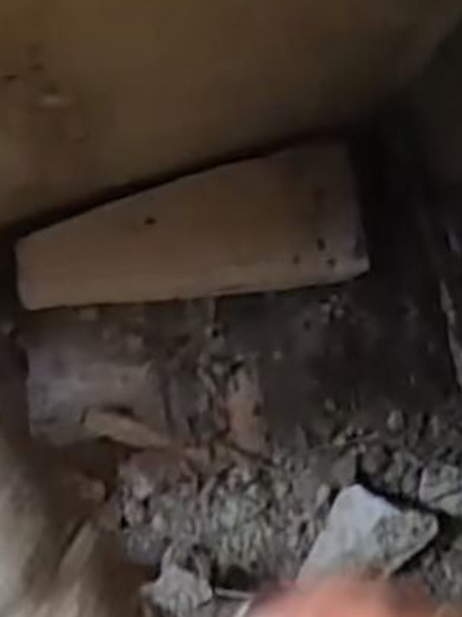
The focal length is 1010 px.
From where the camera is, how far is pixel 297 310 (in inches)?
40.95

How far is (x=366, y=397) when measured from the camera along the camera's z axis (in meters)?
1.051

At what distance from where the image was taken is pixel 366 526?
0.983 m

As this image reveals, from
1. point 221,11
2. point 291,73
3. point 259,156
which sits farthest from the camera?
point 259,156

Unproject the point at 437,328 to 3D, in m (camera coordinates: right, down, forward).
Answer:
(0.217, 0.021, 1.059)

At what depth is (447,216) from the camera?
1.007 metres

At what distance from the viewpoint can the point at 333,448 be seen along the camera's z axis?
40.97 inches

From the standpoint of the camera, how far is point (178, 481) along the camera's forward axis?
1052 millimetres

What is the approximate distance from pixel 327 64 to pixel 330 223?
193 millimetres

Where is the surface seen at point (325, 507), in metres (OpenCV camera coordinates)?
(0.099, 0.208, 1.044)

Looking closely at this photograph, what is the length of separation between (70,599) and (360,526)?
62.9 cm

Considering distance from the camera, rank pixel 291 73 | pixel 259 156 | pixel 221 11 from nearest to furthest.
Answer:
pixel 221 11
pixel 291 73
pixel 259 156

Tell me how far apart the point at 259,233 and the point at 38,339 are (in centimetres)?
25.8

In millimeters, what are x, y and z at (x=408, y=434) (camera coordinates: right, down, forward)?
(186, 132, 1054)

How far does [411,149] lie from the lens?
1033 mm

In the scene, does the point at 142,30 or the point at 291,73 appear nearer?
the point at 142,30

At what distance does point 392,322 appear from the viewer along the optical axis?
3.471 feet

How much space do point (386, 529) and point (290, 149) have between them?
380 mm

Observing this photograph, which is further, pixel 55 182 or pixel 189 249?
pixel 189 249

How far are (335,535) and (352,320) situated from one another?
0.222 metres

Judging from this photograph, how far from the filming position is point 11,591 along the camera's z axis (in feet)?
1.262

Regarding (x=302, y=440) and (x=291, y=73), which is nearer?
(x=291, y=73)

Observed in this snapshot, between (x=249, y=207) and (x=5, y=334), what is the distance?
0.283 m
